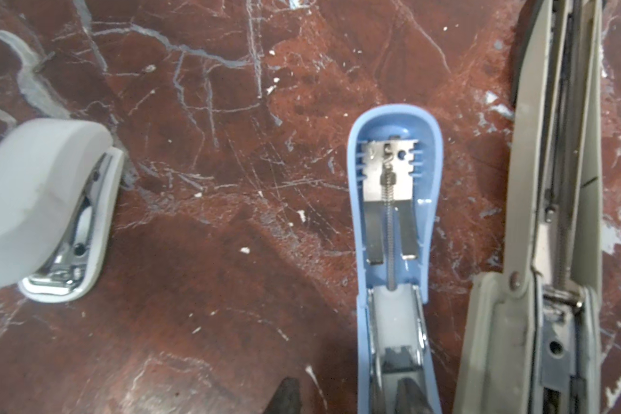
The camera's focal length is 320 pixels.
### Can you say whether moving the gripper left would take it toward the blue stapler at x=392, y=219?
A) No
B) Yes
A

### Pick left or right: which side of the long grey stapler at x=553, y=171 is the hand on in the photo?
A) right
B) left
B

